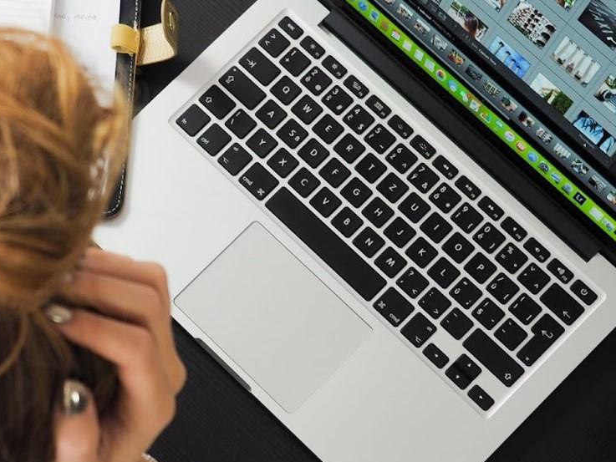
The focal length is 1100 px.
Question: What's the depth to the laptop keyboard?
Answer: 28.3 inches

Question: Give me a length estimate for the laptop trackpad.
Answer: 4.2 inches

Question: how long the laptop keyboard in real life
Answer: 11.0 inches

